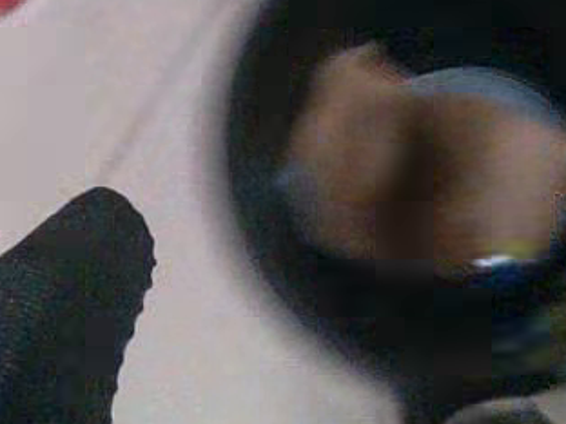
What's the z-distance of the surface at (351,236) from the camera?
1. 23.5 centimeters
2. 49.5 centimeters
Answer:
2
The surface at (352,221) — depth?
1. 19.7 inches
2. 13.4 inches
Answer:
1
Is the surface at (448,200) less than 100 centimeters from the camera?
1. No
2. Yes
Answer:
2
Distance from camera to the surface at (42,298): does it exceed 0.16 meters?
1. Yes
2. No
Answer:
2
